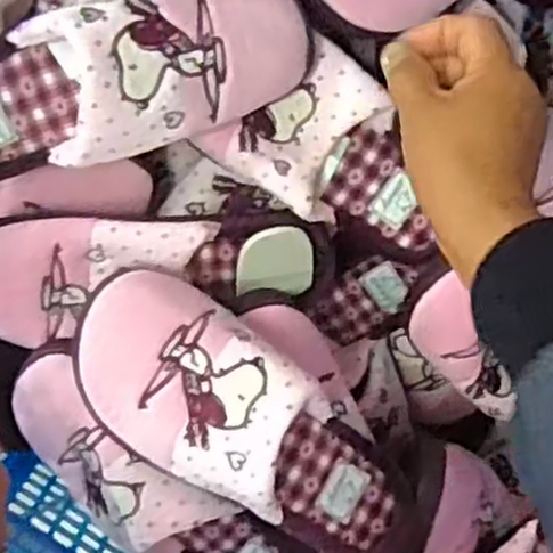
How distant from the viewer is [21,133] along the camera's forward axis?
512 millimetres

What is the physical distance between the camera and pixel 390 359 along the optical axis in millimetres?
685

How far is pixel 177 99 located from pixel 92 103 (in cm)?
4.9

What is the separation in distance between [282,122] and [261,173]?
0.04m

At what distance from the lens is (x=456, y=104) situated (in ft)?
1.34

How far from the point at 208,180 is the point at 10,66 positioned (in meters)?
0.15

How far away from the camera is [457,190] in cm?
39.9

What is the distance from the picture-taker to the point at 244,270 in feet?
1.85

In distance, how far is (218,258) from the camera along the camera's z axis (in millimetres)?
567

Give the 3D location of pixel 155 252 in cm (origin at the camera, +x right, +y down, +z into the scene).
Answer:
(-7.6, -1.5, 53.9)

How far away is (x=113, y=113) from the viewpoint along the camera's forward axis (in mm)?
478

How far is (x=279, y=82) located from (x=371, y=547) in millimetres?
299

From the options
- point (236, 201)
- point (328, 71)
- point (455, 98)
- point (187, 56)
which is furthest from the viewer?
point (236, 201)

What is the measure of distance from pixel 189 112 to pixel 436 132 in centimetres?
15.6

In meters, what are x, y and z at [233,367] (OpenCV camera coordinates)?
(-0.025, 0.053, 0.498)

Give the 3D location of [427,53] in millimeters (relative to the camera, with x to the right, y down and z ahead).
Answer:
(80, -119, 454)

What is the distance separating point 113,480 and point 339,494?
5.65 inches

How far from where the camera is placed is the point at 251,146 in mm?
542

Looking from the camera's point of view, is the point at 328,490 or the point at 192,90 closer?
the point at 192,90

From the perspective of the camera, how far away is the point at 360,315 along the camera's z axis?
64.6cm

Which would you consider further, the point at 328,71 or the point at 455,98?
the point at 328,71

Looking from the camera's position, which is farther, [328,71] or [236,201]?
[236,201]

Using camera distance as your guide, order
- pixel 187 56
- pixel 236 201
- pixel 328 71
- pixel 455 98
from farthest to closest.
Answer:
pixel 236 201
pixel 328 71
pixel 187 56
pixel 455 98
